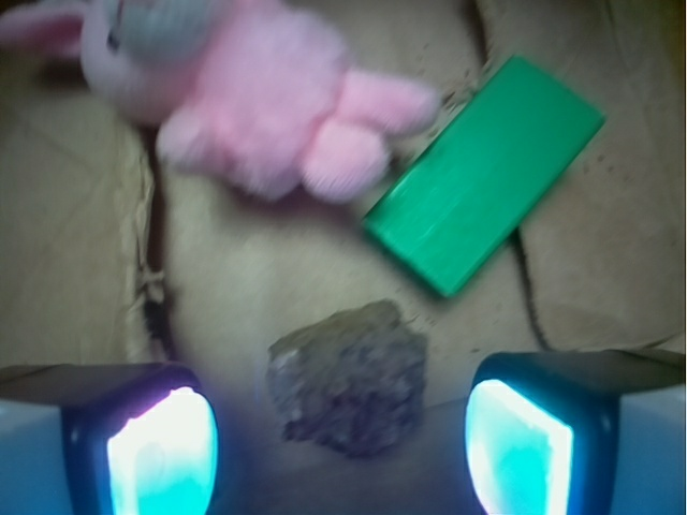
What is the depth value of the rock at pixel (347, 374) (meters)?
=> 0.072 meters
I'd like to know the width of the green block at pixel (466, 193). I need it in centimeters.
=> 2.8 centimeters
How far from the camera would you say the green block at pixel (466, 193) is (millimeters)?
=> 86 millimeters
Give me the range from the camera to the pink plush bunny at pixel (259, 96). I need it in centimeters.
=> 7.2 centimeters
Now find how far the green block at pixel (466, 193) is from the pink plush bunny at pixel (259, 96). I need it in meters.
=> 0.053 meters
